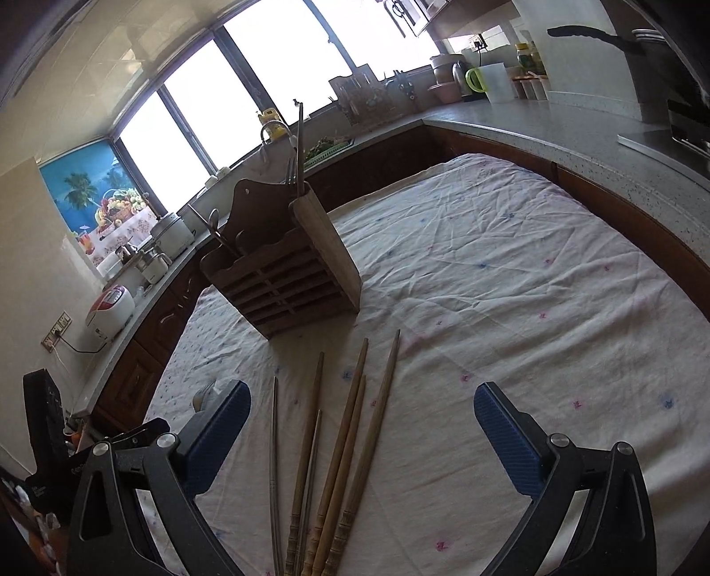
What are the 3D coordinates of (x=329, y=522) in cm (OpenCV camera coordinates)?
(-2.2, 15.0, 14.3)

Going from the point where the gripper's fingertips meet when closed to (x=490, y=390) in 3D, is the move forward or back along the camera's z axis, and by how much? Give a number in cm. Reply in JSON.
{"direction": "back", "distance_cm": 3.2}

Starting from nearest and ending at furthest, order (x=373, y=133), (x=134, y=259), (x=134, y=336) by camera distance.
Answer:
(x=134, y=336) → (x=373, y=133) → (x=134, y=259)

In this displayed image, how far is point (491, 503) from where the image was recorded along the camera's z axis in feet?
0.371

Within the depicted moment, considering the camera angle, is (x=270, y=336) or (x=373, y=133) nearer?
(x=270, y=336)

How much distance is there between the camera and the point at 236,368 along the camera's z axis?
13.16 inches

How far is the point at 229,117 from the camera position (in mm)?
1516

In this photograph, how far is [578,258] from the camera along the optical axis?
0.641 ft

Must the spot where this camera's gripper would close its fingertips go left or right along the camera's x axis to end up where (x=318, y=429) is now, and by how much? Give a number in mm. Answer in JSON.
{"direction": "left", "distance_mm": 36}

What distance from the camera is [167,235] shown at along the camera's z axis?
4.939 ft

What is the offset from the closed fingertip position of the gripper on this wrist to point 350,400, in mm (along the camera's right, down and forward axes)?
(-9, 43, 89)

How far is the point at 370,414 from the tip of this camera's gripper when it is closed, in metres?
0.089

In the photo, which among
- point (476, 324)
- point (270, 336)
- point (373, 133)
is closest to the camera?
point (476, 324)

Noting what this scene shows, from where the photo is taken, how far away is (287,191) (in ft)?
0.899

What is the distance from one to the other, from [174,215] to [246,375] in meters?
1.848

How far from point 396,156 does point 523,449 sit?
50.39 inches

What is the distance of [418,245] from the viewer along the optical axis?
0.339 metres

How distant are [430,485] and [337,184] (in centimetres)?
127.8

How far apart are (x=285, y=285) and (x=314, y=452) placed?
172 mm

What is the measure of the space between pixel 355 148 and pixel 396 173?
0.731ft

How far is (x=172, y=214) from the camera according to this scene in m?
1.532

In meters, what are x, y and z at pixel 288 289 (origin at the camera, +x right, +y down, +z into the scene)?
(-0.078, -0.015, 0.290)

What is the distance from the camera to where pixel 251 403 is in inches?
10.75

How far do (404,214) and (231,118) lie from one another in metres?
1.954

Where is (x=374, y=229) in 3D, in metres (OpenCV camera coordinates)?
(0.023, -0.121, 0.434)

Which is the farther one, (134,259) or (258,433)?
(134,259)

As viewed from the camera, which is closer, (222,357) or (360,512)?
(360,512)
